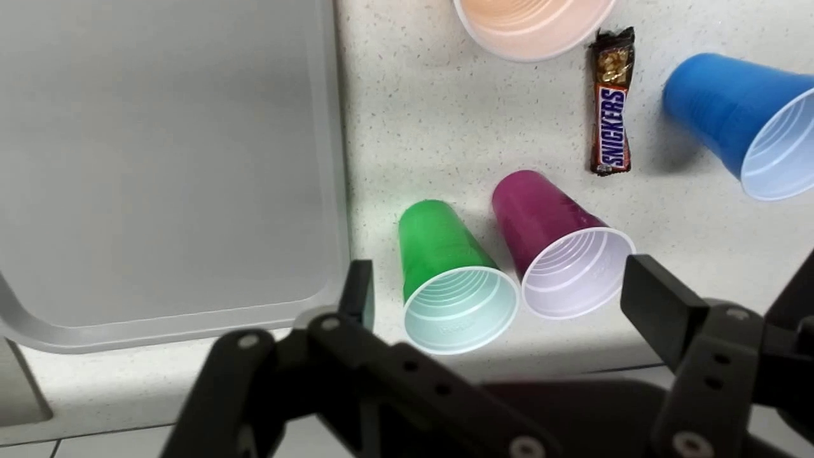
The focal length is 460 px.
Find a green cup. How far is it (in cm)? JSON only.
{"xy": [462, 294], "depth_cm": 40.9}
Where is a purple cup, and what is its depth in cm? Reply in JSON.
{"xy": [566, 275], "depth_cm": 40.2}
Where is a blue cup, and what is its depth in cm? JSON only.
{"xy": [741, 102], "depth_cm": 32.9}
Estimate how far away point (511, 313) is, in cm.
36.2
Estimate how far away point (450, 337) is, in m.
0.382
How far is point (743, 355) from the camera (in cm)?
9.2
